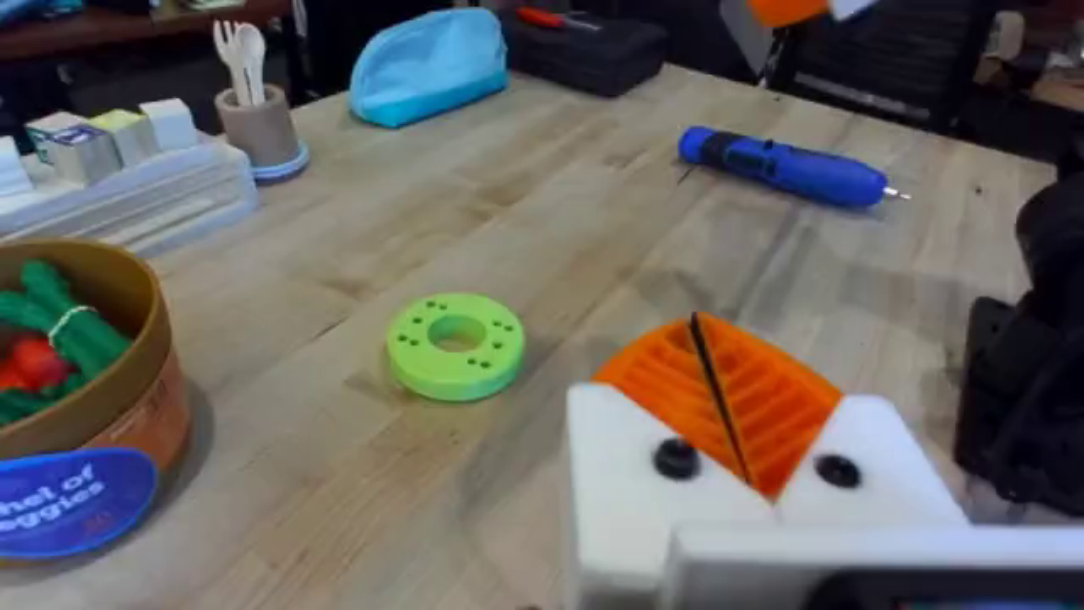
width (the screwdriver): 4.4 cm.
the screwdriver estimated length: 24.5 cm.
lens-to-screwdriver distance: 61.5 cm.
